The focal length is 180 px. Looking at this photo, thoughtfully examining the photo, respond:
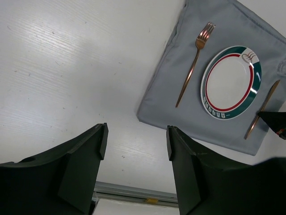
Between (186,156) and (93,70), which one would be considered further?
(93,70)

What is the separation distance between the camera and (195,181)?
0.237 feet

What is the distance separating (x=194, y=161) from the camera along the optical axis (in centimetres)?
7.6

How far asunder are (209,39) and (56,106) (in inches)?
15.38

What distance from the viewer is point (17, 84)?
33.7 cm

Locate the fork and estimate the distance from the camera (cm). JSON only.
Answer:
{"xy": [193, 65], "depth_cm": 43.8}

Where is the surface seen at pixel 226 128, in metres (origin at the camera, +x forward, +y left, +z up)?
(0.533, -0.256, -0.060)

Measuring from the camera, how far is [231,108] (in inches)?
20.16

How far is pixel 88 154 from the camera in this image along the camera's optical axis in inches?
4.23

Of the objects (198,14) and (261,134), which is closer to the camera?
(198,14)

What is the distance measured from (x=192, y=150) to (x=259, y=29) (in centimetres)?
52.7

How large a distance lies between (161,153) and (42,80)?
1.116 feet

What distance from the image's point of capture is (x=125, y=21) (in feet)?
1.194

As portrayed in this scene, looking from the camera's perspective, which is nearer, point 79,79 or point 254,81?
point 79,79

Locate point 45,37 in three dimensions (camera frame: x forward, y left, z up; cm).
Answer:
(32.9, 18.4, 13.5)

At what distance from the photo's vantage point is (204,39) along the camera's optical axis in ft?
1.392

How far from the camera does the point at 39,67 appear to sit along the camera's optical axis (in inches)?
13.37

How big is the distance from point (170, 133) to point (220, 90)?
40.0 centimetres
